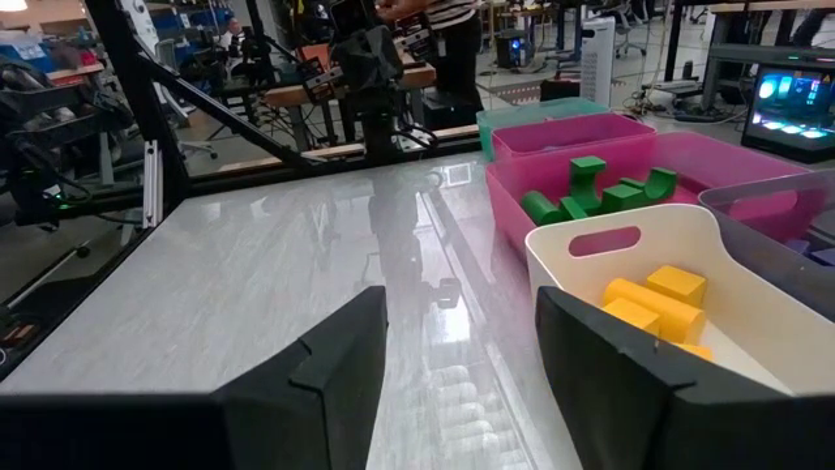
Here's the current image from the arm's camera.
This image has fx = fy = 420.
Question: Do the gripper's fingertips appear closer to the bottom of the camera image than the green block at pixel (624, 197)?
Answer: yes

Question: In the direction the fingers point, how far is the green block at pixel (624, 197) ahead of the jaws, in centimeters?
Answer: approx. 33.9cm

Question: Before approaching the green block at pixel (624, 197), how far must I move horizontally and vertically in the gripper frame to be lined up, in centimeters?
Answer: right: 21.0cm and down: 6.4cm

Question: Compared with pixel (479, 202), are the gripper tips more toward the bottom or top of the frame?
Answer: bottom

